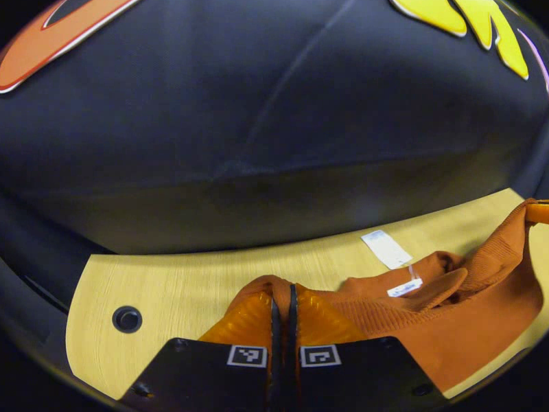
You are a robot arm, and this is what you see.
Along the camera's viewing axis, the point at x=247, y=342 is 8.0 centimeters out.
The distance from the camera to the pale wood-grain counter seen at x=180, y=290 minus the distance to the black cloth wall seen at x=263, y=104 comes out to 13.8 centimeters.
The distance between the lens and the point at x=458, y=121 is 17.5 centimeters.
Between the point at x=448, y=159 and the point at x=346, y=44, the object deeper in the scene is the point at x=448, y=159.
The point at x=157, y=77 sits 12.5 centimeters from the camera.
